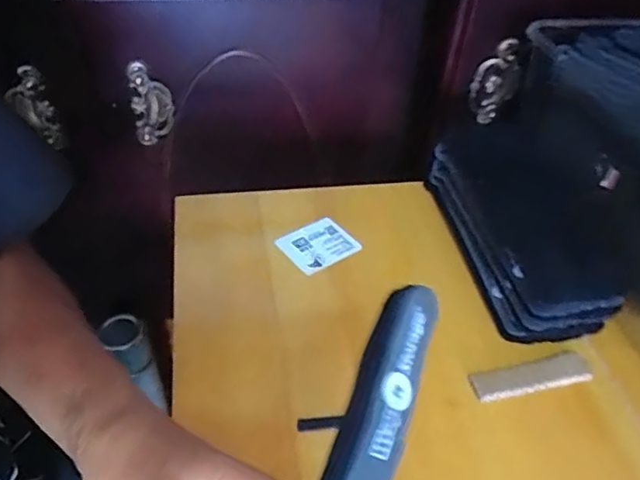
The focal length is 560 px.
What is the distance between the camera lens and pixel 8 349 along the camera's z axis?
29.5 centimetres

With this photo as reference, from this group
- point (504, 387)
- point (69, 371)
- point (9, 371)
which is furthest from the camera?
point (504, 387)

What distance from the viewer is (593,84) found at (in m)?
0.462

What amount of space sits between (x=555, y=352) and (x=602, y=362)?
0.031 metres

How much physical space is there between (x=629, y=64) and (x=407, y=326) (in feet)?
1.114

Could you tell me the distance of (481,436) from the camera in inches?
13.96

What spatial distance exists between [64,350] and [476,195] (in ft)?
1.129

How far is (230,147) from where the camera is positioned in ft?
1.977

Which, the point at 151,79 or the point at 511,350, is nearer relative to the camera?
the point at 511,350

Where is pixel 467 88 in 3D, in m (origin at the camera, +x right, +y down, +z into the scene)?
(0.158, -0.163, 0.606)

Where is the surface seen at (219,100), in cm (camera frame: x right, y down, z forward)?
(-10.4, -14.4, 58.2)

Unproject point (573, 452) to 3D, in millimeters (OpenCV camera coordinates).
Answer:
(159, 133, 353)

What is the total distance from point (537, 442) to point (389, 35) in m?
0.405

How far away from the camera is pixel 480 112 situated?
2.000 feet

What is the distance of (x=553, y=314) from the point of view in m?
0.383

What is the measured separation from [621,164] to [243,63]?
1.180ft

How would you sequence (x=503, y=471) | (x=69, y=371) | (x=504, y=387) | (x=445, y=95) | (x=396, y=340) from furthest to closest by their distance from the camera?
(x=445, y=95), (x=504, y=387), (x=503, y=471), (x=69, y=371), (x=396, y=340)

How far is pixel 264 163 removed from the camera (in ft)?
2.008

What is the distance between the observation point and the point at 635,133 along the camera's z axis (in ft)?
1.494

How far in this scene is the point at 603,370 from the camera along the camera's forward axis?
0.395 m

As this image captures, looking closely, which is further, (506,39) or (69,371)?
(506,39)

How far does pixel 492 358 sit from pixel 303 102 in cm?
34.7

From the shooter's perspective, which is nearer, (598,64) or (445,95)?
(598,64)
